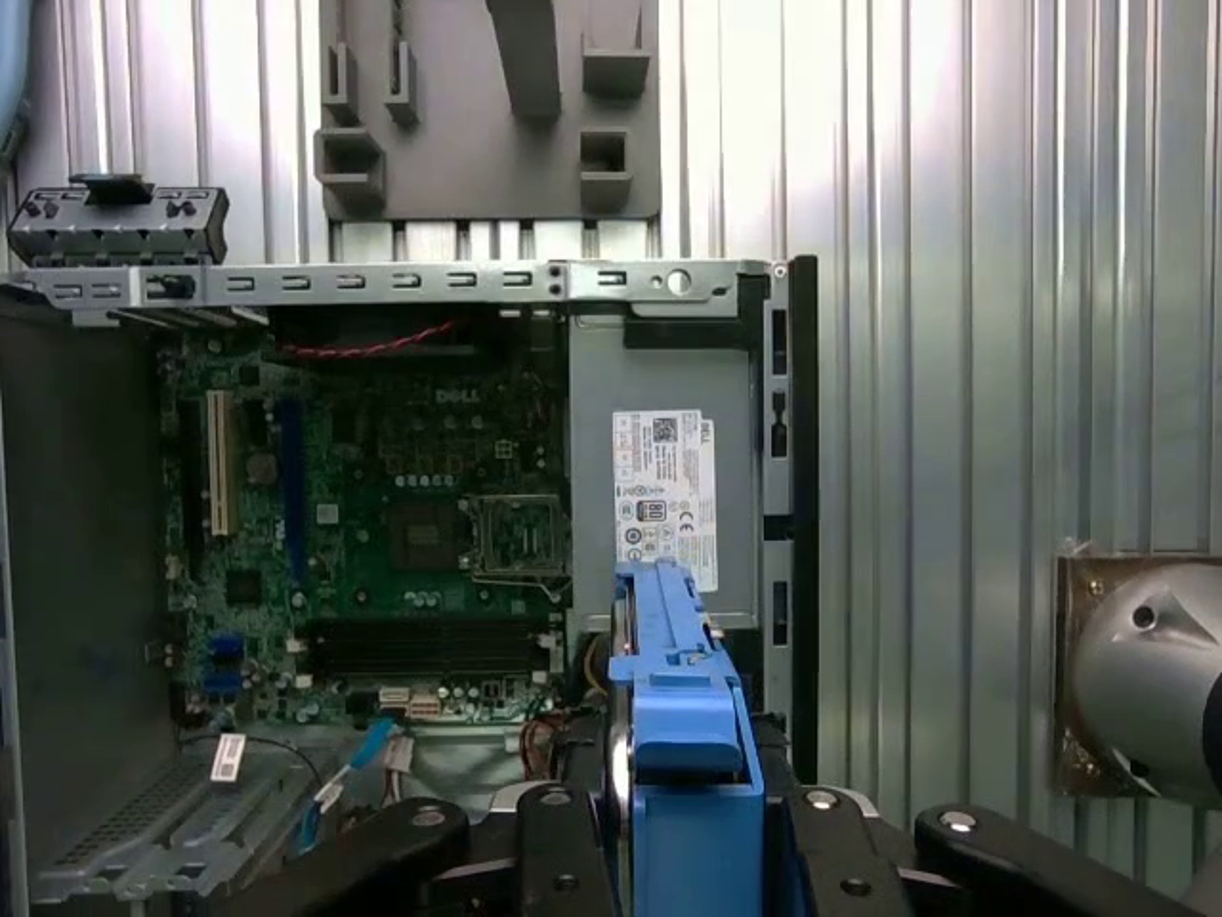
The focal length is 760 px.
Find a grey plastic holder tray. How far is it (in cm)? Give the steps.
Pixel: (472, 109)
Opposite edges: (323, 109), (657, 109)
Span in pixels = 657 - 323 = 334 px
Actual span ≈ 19.9 cm
Distance = focal length × actual span / span in pixels = 760 × 19.9 / 334 = 45.3 cm
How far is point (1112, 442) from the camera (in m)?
0.483
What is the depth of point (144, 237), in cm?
33.4
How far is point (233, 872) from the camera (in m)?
0.341
